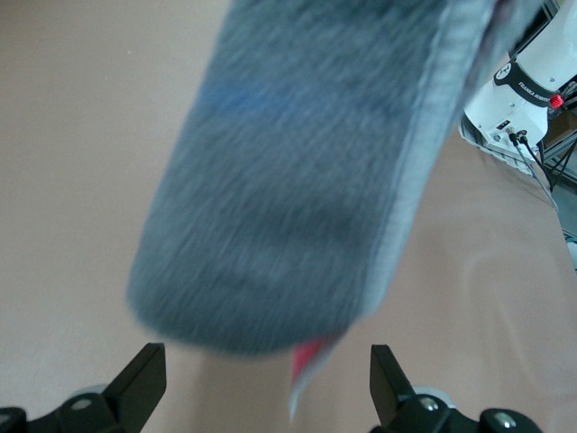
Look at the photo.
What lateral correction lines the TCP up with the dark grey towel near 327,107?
right: 2.5 cm
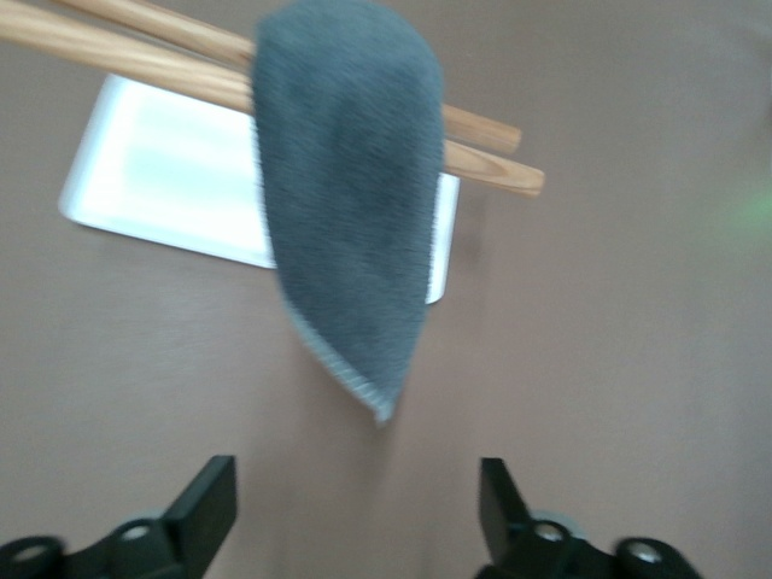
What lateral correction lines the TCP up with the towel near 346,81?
left: 0.5 cm
